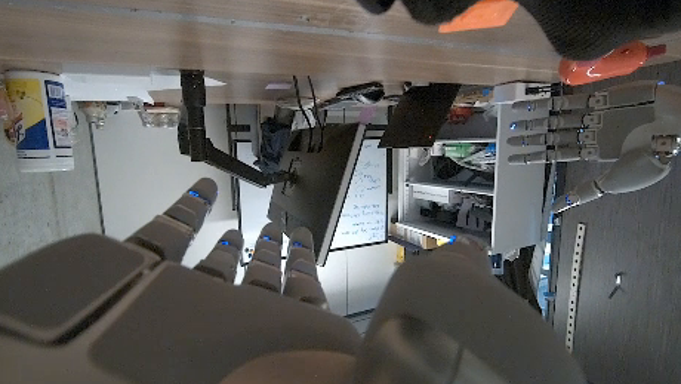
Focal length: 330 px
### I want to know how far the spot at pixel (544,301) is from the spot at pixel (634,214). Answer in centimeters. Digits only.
78.1

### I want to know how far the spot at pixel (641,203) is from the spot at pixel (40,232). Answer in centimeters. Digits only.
270.8

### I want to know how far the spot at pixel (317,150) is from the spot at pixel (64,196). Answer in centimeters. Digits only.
125.9

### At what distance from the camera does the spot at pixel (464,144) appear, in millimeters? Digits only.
2290

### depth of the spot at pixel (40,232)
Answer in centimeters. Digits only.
114.8

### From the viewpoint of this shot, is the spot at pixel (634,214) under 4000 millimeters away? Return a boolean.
true

